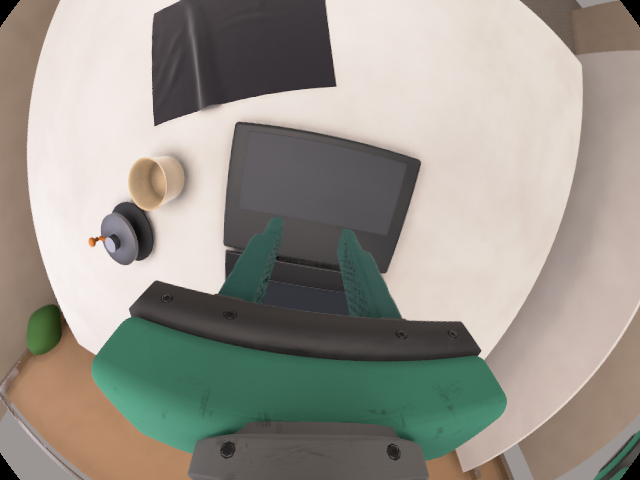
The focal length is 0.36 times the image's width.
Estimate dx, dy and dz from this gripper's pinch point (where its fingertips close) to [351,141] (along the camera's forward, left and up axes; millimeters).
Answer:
(155, -61, 162)

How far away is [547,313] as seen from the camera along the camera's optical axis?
1.886 feet

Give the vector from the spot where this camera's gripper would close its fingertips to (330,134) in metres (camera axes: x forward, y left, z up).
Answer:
(0.169, -0.026, 0.181)

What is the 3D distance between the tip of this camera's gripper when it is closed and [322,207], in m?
0.202

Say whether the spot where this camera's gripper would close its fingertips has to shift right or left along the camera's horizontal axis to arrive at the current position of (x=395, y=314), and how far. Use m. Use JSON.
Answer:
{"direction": "right", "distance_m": 0.044}

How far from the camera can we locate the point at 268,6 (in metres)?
0.268

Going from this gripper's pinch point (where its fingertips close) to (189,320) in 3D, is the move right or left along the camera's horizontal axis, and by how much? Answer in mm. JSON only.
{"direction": "left", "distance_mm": 32}

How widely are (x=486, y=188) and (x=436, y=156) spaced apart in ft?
0.505

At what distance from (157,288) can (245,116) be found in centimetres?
38.3

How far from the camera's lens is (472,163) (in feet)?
1.296

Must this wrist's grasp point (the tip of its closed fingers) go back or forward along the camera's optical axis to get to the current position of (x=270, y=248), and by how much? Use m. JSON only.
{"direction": "back", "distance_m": 0.066}

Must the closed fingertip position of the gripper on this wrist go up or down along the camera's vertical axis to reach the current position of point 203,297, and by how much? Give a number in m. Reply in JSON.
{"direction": "down", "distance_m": 0.024}

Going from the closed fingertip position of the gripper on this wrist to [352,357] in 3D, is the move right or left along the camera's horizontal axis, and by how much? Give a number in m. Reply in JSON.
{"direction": "right", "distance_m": 0.018}

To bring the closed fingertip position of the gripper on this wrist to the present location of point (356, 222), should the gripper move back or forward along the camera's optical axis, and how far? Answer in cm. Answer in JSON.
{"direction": "forward", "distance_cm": 20.6}

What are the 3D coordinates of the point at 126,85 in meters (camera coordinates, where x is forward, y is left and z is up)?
(0.301, 0.429, 0.342)

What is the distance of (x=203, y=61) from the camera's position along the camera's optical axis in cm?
29.7

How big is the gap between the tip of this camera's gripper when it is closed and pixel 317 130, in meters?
0.250

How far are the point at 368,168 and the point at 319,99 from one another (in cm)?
15.0

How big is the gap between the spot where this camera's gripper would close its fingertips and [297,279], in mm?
257

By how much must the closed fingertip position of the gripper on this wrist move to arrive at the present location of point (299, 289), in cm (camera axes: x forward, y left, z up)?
(24.6, 3.3, -10.3)
